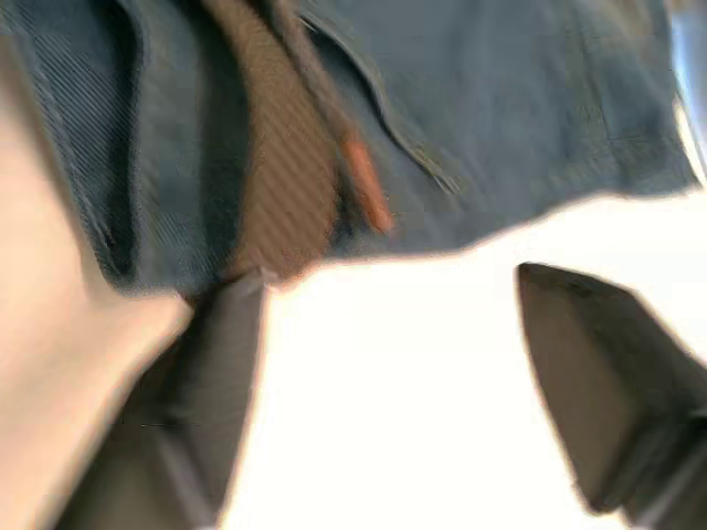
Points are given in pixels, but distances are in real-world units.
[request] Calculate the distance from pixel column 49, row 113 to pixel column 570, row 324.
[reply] 117 millimetres.
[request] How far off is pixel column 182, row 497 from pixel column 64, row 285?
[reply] 59 millimetres.
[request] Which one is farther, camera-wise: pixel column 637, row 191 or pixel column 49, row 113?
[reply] Pixel column 637, row 191.
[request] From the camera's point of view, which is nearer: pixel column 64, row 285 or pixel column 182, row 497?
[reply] Pixel column 182, row 497.
